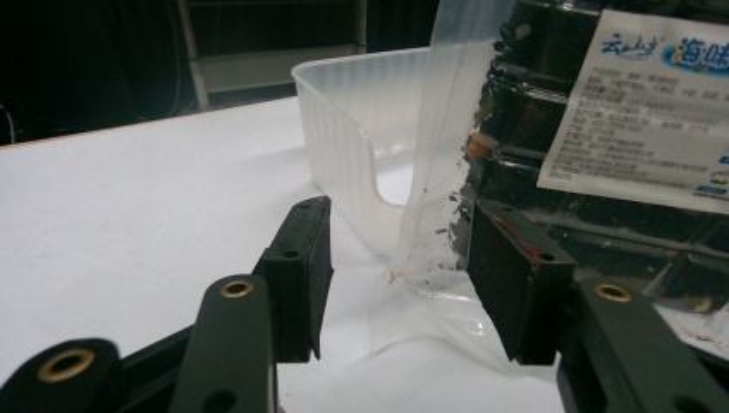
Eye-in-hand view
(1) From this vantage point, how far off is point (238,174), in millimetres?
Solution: 316 mm.
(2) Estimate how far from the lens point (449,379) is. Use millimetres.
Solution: 181 mm.
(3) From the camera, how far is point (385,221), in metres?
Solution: 0.217 m.
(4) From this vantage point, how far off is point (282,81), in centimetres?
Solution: 168.5 cm.
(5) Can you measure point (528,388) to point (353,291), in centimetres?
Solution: 10.3 cm.
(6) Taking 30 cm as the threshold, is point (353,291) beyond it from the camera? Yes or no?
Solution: No.
